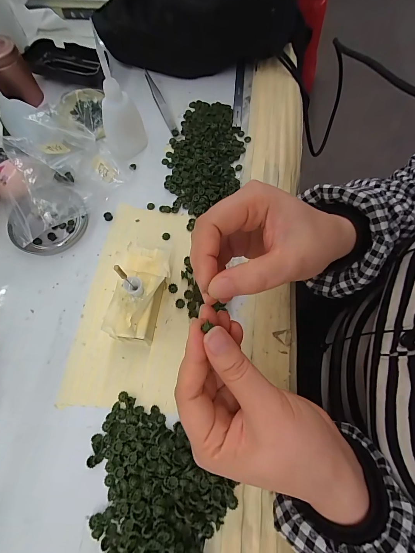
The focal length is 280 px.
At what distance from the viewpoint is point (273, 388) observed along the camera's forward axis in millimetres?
164

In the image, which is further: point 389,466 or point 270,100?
point 270,100

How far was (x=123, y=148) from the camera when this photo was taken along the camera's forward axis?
315mm

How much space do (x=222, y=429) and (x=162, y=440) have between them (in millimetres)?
77

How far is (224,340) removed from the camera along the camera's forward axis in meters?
0.166

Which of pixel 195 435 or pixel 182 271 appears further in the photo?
pixel 182 271

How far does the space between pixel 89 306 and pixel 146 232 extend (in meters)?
0.093

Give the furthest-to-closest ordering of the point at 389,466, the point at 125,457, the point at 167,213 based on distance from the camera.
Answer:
the point at 167,213 → the point at 125,457 → the point at 389,466

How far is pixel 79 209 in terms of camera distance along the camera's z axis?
30.3 cm

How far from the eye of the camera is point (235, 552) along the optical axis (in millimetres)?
204

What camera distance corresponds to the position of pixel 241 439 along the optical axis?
166 mm

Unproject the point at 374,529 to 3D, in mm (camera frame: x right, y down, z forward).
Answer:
(95, 145, 171)

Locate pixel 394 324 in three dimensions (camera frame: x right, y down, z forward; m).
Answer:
(0.145, 0.036, 0.227)

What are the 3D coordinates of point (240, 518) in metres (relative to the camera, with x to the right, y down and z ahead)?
(0.023, 0.173, 0.211)

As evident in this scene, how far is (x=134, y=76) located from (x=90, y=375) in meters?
0.390

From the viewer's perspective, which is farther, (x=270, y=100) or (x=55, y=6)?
(x=55, y=6)

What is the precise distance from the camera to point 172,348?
0.258 meters

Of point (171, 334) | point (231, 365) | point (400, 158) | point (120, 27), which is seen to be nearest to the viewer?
point (231, 365)

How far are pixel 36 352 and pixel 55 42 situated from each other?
0.409 meters

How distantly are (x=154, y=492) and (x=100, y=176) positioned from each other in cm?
30.3

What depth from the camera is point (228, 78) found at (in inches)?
14.57

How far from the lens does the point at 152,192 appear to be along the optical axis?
313mm

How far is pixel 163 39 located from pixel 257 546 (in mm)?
509
